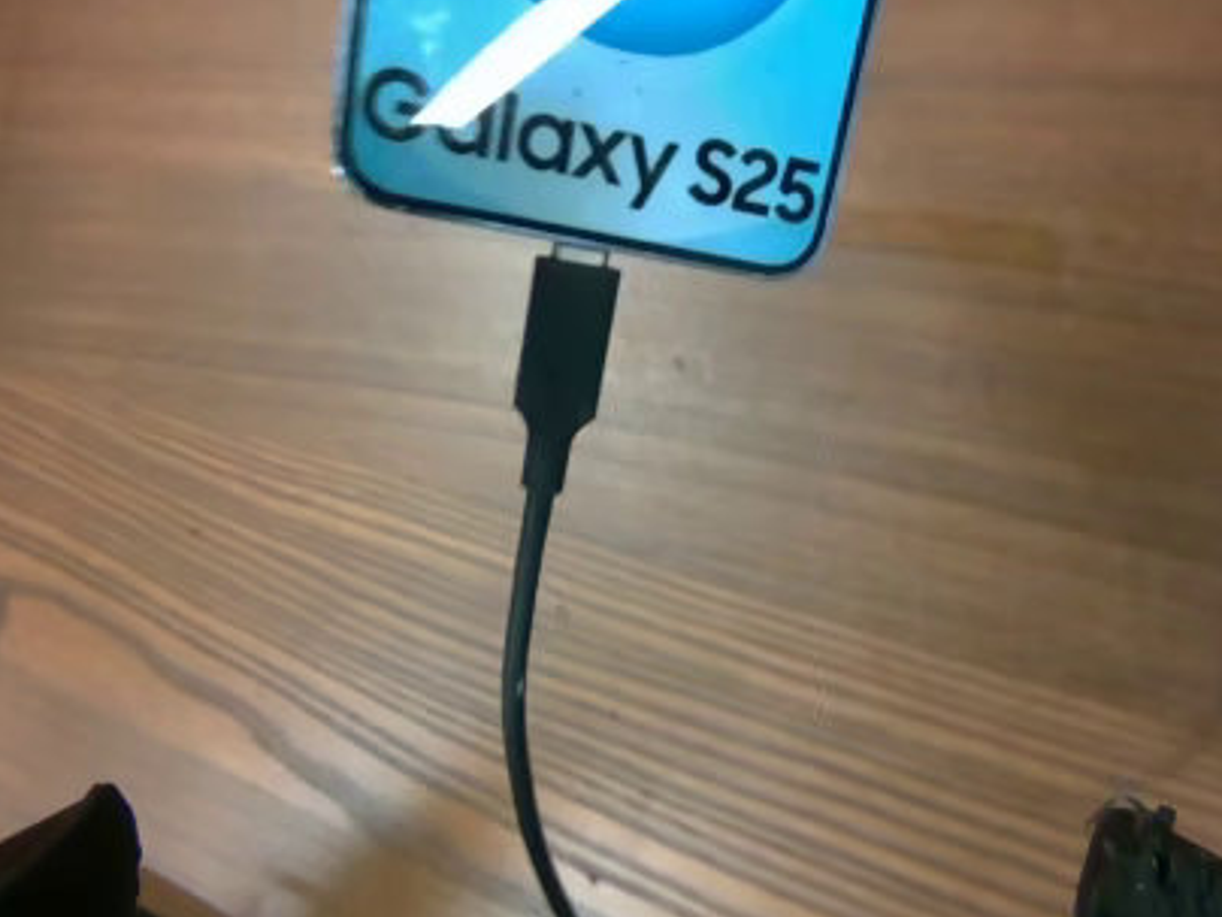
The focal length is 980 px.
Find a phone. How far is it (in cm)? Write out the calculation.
Position in the image: (597, 98)
Endpoints: (346, 67), (851, 116)
Span in pixels = sqrt((851 - 346)^2 + (116 - 67)^2) = 507 px
True span ≈ 6.8 cm
Distance from the camera = focal length * true span / span in pixels = 980 * 6.8 / 507 = 13.1 cm
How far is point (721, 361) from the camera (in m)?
0.348
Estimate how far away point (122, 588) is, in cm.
48.4
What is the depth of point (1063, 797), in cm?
29.2
